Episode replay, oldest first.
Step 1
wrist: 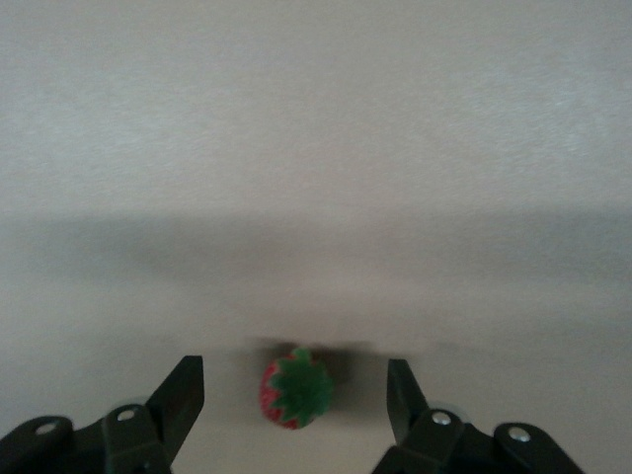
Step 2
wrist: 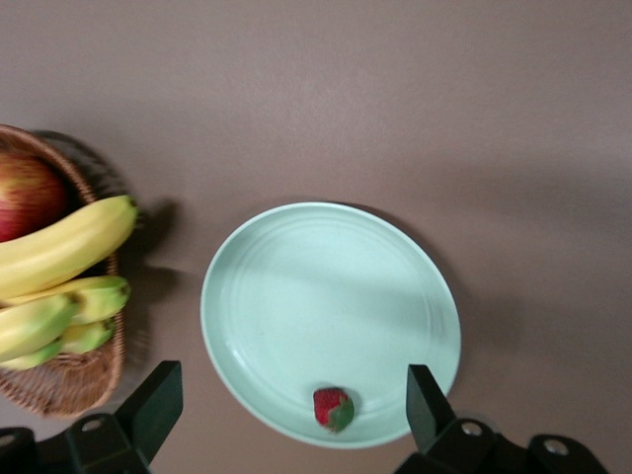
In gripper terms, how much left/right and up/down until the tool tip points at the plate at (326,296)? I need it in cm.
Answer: right: 1.6 cm, up: 0.6 cm
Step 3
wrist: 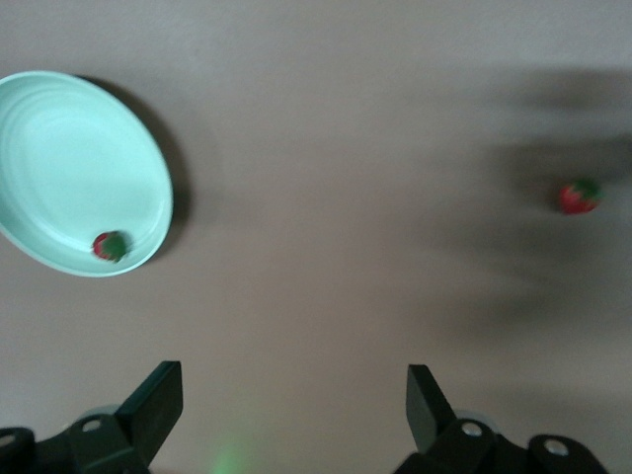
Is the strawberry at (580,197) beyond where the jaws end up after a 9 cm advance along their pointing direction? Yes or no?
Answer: yes
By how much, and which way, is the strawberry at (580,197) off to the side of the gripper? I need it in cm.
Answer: right: 24.2 cm
